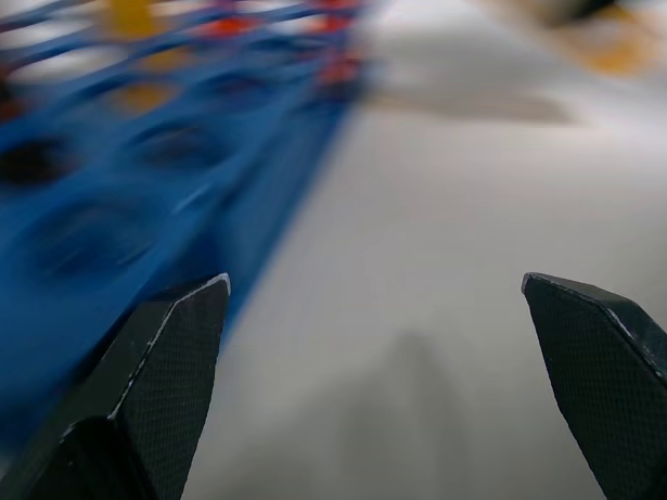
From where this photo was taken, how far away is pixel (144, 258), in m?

Around 0.098 m.

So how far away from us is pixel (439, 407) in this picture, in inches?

Around 4.3 in.

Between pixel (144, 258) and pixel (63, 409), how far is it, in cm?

Around 4.7 cm.

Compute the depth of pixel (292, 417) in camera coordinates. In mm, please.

Around 105 mm.

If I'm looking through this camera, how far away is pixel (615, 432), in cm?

Around 6.8 cm.

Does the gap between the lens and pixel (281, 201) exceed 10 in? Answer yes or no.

No.

